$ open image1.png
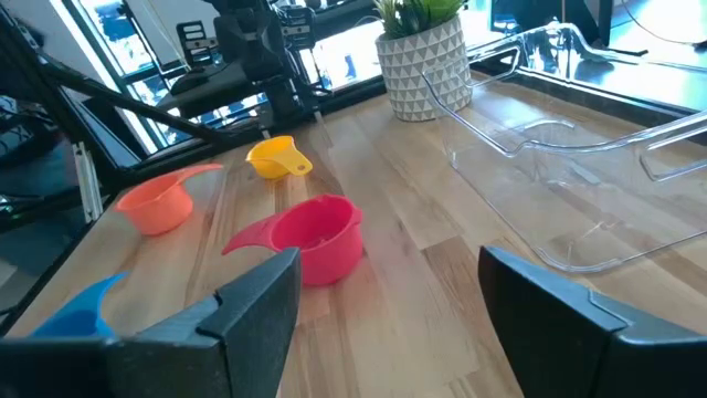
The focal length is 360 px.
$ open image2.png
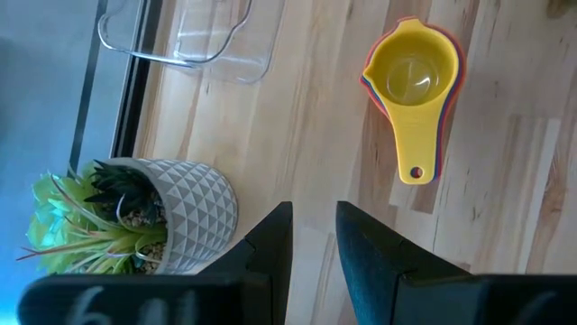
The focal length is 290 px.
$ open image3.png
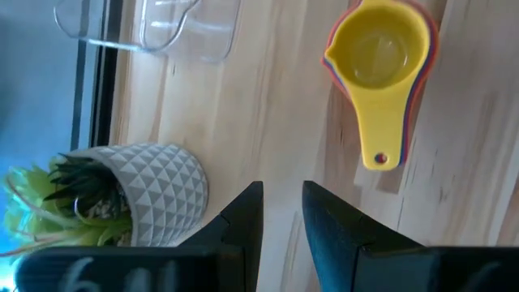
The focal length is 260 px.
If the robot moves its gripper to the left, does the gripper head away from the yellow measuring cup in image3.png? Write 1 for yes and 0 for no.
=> 1
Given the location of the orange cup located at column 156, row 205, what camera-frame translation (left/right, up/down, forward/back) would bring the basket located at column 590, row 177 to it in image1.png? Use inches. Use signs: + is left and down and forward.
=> 18.8, 1.1, 5.2
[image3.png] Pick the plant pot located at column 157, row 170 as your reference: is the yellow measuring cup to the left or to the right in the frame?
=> right
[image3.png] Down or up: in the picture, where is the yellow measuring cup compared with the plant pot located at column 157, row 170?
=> up
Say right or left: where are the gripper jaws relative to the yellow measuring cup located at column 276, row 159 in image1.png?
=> right
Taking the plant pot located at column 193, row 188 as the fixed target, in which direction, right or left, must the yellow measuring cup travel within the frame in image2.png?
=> left
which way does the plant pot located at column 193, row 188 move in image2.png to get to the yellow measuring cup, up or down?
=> up
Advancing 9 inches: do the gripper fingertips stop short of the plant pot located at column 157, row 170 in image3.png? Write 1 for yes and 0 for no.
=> 0
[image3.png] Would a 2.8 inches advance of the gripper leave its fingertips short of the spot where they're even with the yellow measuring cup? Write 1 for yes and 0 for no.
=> 1
